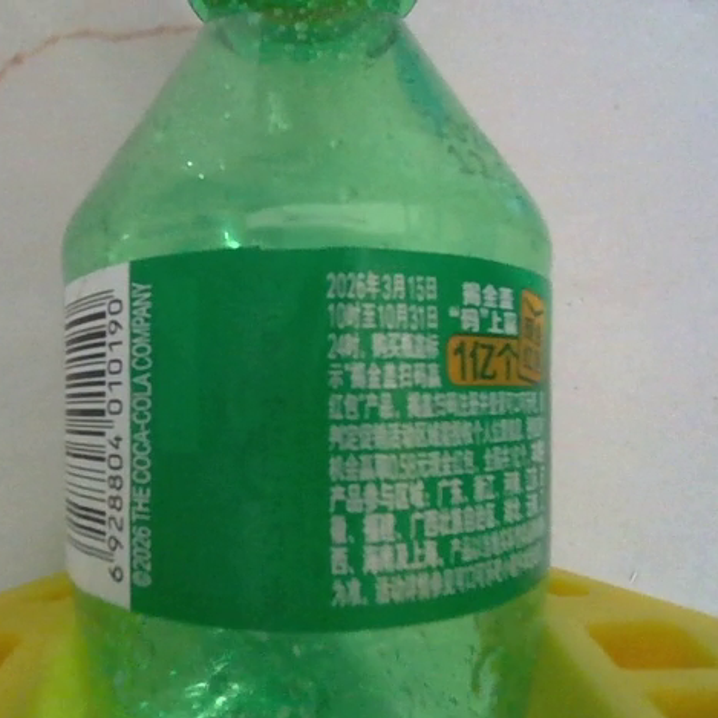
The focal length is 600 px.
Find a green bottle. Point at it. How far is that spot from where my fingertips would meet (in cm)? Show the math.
Where the fingertips would meet: pixel (306, 590), depth: about 9.4 cm
Green bottle: pixel (306, 256), depth: about 5.6 cm
Ahead = object depth - fingertip depth = 5.6 - 9.4 = -3.8 cm
Right of the fingertips: about -0.1 cm
Down from the fingertips: about -4.5 cm
Straight-line distance = sqrt(ahead^2 + right^2 + down^2) = sqrt((-3.8)^2 + (-0.1)^2 + (-4.5)^2) = 5.9 cm
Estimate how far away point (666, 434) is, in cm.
12.1
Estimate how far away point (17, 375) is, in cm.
10.8
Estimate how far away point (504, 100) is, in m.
0.121
